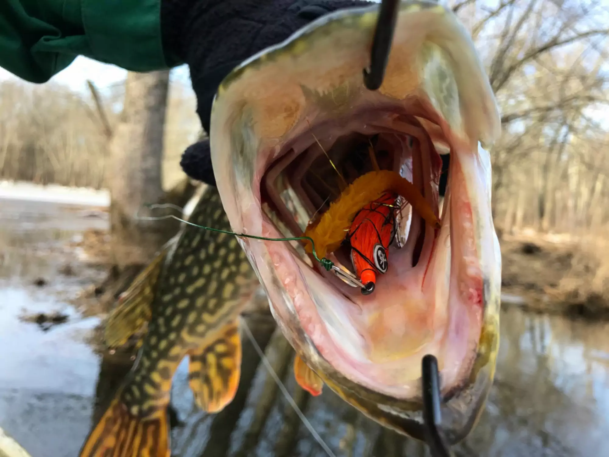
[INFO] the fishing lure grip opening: 17 millimeters.
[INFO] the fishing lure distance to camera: 200 millimeters.
